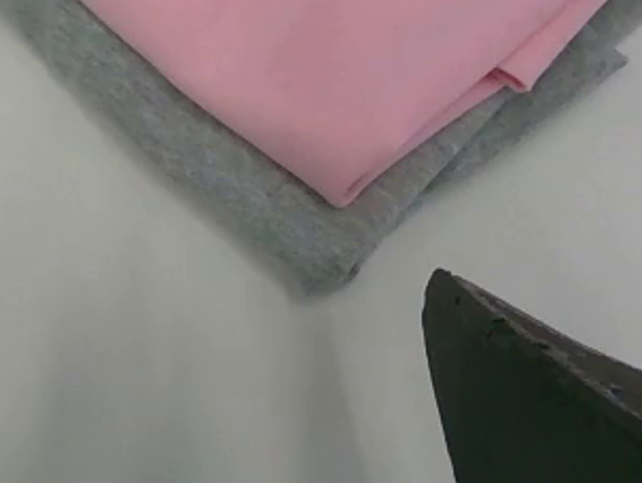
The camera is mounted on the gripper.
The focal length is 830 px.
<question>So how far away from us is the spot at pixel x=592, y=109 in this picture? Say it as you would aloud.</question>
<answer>Twenty-six centimetres</answer>
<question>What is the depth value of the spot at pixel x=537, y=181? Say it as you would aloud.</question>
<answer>Twenty-five centimetres</answer>
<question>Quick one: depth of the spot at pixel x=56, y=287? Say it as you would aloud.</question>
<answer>Twenty-two centimetres</answer>
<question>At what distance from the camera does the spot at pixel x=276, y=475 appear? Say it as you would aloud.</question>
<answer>Twenty centimetres</answer>
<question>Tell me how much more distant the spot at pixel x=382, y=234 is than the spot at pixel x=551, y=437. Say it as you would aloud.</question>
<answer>Eleven centimetres</answer>
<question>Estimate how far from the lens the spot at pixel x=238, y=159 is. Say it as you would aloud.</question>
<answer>Twenty-two centimetres</answer>
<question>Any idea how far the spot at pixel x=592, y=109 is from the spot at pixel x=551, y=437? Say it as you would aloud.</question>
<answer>Eighteen centimetres</answer>
